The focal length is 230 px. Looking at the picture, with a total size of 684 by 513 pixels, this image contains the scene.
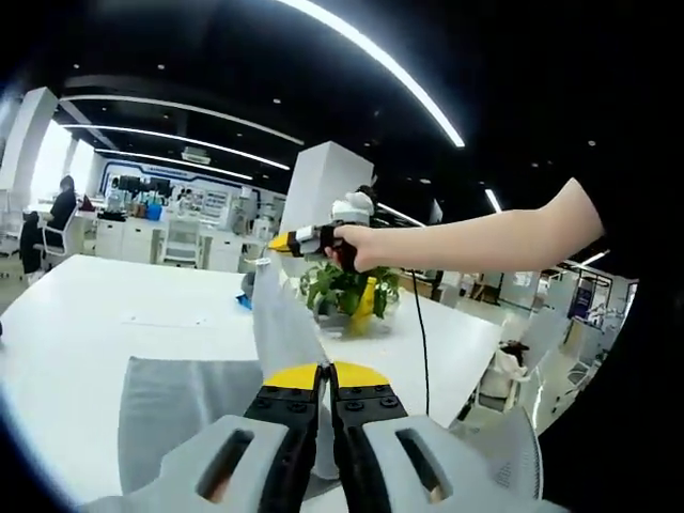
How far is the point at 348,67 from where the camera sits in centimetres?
178.2

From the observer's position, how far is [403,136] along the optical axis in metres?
2.893

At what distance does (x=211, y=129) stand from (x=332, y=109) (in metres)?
2.639

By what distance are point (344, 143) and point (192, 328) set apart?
12.465 feet

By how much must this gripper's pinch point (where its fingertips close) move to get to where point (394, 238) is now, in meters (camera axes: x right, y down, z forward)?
(0.087, -0.079, 0.180)

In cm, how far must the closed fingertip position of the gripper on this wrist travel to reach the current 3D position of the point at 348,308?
64.1

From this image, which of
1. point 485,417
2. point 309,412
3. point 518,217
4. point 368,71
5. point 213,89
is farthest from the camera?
point 213,89

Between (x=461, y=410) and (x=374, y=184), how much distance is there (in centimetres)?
455.2

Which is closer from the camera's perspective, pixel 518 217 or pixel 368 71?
pixel 518 217

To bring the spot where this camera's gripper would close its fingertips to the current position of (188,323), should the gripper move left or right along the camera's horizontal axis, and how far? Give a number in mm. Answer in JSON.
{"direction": "left", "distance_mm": 407}

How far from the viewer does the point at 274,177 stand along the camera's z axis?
5.718m

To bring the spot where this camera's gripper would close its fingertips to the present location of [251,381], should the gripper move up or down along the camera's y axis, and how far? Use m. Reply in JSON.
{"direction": "down", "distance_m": 0.200}

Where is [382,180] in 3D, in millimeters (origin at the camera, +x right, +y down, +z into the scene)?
(1043, -1712, 4587)

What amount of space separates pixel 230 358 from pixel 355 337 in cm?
43.8

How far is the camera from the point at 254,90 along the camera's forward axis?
7.545 feet

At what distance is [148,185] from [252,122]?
10.882 feet

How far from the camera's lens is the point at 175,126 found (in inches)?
124.71

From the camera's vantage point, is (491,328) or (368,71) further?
(368,71)

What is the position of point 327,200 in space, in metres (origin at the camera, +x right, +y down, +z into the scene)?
(-0.097, -0.949, 3.544)

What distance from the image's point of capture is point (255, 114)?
2.965 m

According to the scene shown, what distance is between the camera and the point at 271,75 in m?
1.992

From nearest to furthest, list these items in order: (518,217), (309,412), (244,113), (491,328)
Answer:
(309,412)
(518,217)
(491,328)
(244,113)

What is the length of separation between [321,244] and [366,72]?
8.130ft

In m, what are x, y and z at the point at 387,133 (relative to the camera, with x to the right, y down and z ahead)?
(0.800, -1.881, 2.921)

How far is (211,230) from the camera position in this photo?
114.56 inches

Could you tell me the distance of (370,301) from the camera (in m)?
0.768

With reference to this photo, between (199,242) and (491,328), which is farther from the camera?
(199,242)
